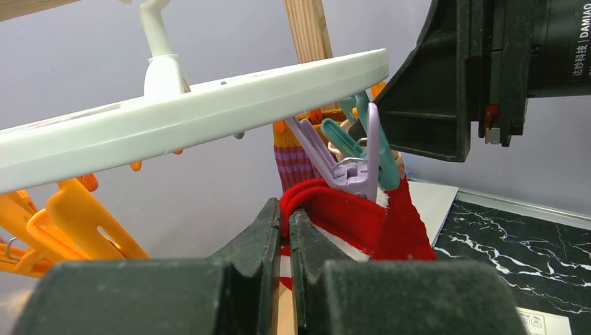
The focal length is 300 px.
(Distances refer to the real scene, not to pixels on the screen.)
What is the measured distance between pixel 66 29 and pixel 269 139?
1.388 feet

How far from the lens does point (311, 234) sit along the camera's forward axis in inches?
3.84

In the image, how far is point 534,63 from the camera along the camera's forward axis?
14.1 cm

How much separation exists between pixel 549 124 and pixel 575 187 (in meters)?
0.134

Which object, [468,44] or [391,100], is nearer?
[468,44]

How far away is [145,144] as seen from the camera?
0.097m

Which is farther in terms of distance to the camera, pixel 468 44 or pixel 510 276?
pixel 510 276

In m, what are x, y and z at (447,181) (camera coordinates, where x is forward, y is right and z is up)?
(0.739, 0.388, -0.028)

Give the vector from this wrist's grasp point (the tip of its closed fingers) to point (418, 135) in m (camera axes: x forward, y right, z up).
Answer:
(0.028, 0.078, 0.039)

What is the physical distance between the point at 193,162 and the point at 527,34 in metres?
0.571

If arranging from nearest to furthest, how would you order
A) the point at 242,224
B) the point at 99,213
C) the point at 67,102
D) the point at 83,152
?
the point at 83,152 < the point at 99,213 < the point at 67,102 < the point at 242,224

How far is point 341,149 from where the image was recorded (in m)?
0.155

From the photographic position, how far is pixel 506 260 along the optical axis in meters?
0.515

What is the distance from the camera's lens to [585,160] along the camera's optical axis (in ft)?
1.680

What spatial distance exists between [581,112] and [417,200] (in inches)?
12.66

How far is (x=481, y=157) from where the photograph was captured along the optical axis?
25.29 inches

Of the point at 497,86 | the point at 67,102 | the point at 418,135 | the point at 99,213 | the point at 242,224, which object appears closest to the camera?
the point at 99,213

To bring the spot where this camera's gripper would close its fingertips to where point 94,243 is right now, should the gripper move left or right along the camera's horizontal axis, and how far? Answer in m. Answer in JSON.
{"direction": "left", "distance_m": 0.080}

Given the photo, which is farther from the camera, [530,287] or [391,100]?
[530,287]

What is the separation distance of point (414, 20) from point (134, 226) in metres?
0.665

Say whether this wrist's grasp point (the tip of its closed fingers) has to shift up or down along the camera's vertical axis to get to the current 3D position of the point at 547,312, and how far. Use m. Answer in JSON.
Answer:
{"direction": "down", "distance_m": 0.188}

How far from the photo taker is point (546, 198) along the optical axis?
0.593 m

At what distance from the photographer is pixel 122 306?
31mm

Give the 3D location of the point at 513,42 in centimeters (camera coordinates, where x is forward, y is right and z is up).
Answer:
(13.3, 10.0, 5.7)

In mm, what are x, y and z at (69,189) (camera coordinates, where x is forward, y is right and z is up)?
(113, -84, -7)

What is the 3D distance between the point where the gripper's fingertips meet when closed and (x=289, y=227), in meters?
0.030

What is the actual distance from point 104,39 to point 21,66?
12.1 centimetres
